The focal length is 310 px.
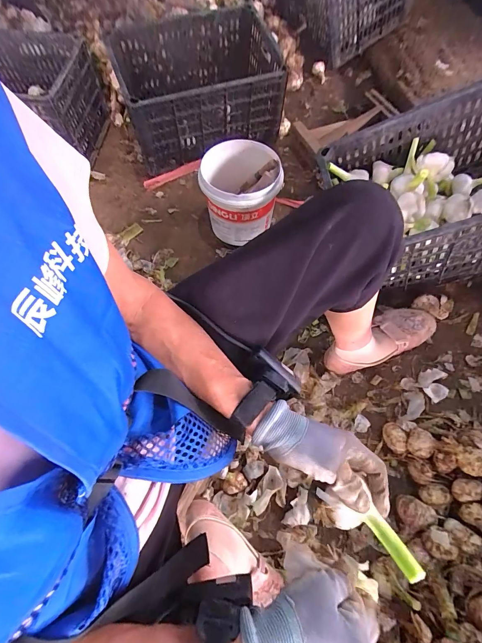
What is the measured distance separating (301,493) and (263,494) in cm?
7.3

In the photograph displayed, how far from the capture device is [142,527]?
27.2 cm

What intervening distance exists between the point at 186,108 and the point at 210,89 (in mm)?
88

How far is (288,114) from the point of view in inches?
43.85

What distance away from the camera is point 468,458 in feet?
1.650

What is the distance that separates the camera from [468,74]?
0.948 m

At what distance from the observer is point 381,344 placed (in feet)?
2.041

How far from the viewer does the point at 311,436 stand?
0.981 feet

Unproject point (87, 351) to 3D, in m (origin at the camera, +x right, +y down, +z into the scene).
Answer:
(-0.093, 0.018, 0.187)

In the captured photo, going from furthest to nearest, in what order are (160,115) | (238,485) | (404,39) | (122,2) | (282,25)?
(122,2)
(282,25)
(404,39)
(160,115)
(238,485)

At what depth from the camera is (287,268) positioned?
324 millimetres

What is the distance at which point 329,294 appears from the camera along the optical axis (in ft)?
1.110

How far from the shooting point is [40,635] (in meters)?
0.210

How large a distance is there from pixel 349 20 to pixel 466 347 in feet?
3.753

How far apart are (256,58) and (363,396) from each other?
105.1 centimetres

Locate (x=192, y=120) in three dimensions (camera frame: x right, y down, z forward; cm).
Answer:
(-14.1, -58.0, 89.4)

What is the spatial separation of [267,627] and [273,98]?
43.00 inches

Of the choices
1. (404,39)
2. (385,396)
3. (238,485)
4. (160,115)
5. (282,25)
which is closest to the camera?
(238,485)

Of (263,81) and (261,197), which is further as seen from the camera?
(263,81)

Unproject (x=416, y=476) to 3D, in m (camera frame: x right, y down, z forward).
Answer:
(0.318, 0.282, 0.555)

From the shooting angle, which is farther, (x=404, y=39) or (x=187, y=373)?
(x=404, y=39)

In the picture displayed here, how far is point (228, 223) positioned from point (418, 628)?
0.811 m
